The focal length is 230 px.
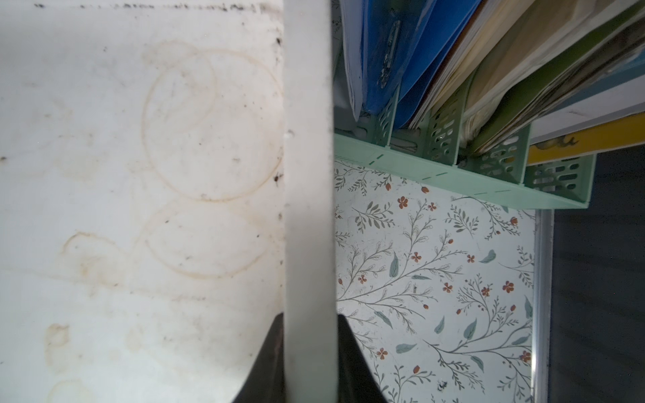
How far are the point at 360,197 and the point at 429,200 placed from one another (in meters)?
0.107

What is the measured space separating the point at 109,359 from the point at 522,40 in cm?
33.7

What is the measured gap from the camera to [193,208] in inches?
4.11

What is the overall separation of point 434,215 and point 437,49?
225 mm

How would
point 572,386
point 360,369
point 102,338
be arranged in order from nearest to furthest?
point 360,369 → point 102,338 → point 572,386

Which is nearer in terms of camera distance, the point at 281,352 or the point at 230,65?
the point at 281,352

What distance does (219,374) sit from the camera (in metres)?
0.103

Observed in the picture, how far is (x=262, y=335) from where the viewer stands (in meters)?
0.104

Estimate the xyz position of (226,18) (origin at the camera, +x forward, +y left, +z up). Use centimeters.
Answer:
(10.9, 4.7, 8.4)

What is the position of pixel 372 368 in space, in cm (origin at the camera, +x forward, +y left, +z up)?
(33.2, -7.3, -22.6)

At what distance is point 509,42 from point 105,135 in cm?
30.6

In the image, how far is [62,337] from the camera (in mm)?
103

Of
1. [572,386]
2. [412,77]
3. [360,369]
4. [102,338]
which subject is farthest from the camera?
[572,386]

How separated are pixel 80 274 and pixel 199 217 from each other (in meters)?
0.061

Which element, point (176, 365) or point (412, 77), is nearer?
point (176, 365)

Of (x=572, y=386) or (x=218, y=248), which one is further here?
(x=572, y=386)

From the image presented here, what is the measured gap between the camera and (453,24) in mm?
169

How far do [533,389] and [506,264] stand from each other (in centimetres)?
17.5

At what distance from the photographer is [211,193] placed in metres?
0.105

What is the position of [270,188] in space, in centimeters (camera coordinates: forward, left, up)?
(10.4, 2.5, 0.6)

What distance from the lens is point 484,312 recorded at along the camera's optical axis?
1.149 feet

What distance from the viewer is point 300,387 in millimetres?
67

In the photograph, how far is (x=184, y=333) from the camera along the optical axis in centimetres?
10.3
